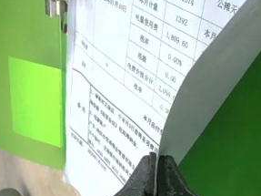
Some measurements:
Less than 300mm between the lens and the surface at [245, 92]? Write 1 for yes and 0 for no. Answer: 1
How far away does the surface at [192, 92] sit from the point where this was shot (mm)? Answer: about 154mm
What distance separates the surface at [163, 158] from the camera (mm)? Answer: about 137mm
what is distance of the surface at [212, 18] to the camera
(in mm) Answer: about 158mm
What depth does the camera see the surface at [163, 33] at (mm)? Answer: about 188mm
